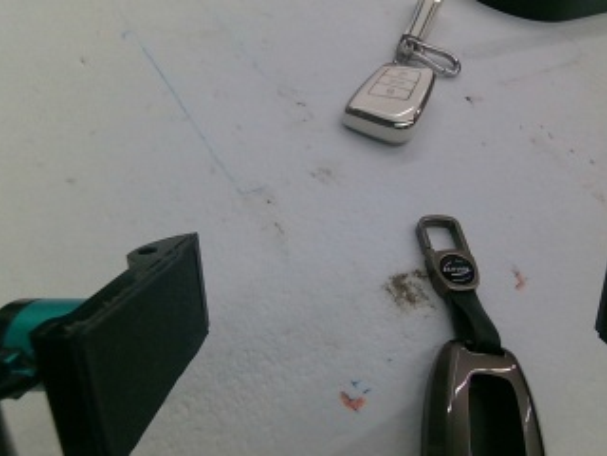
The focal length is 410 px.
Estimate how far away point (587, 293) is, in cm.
19.8
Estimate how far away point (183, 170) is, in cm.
19.4
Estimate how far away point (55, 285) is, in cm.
15.0
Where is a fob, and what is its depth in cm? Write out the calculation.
Position in the image: (384, 109)
Edge pixels: (363, 87), (422, 112)
Apparent span = sqrt((422 - 363)^2 + (112 - 87)^2) = 64 px
Real span ≈ 3.7 cm
Distance from the camera = focal length * real span / apparent span = 410 * 3.7 / 64 = 23.7 cm
